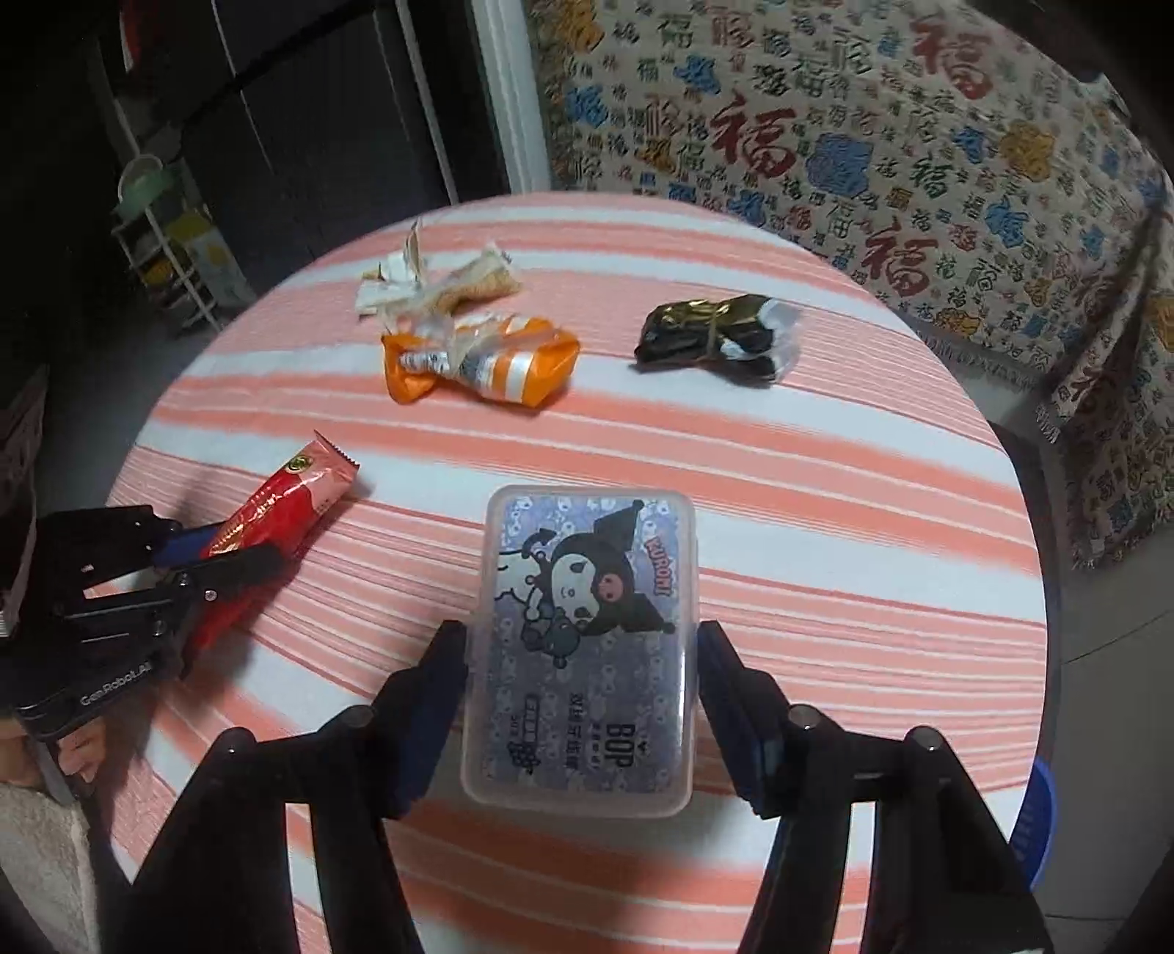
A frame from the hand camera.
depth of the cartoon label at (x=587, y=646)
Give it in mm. ~102 mm
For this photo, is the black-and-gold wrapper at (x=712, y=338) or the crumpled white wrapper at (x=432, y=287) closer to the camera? the black-and-gold wrapper
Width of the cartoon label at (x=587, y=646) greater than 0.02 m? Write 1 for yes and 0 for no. 1
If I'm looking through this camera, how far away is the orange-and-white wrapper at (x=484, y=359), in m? ~0.187 m
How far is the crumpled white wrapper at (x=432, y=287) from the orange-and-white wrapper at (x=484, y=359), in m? ~0.085 m
